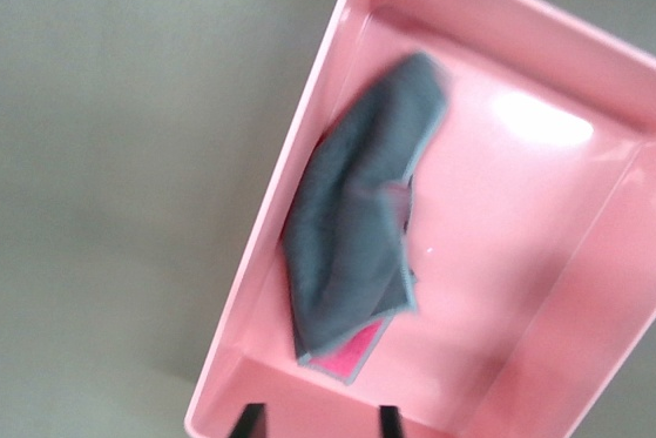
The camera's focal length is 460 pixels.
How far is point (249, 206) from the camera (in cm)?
35.7
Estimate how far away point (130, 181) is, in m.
0.35
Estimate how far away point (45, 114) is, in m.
0.34
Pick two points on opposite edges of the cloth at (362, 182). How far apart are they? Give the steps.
Physical size ≈ 24.8 cm
Edges: (333, 376), (379, 77)
Apparent size = √((379 − 333)² + (376 − 77)²) = 303 px
